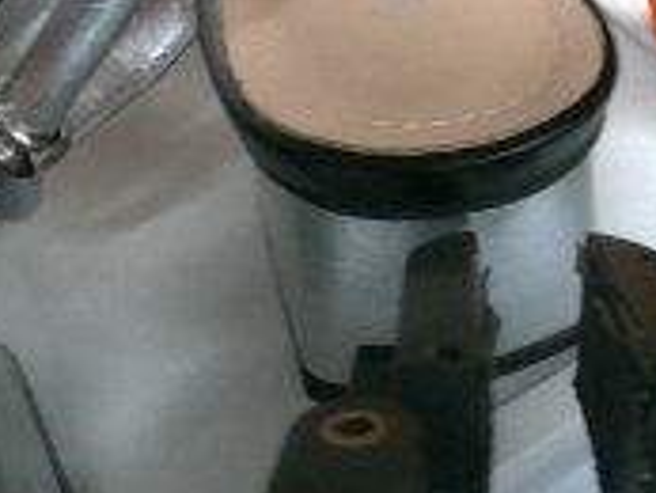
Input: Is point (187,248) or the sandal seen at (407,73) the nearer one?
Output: The nearer one is the sandal seen at (407,73).
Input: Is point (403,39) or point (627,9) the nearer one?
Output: The nearer one is point (403,39).
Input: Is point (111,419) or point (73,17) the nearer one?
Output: The nearer one is point (73,17).
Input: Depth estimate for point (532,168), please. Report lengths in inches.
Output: Around 3.8 inches.
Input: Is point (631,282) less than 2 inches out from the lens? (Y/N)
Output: N
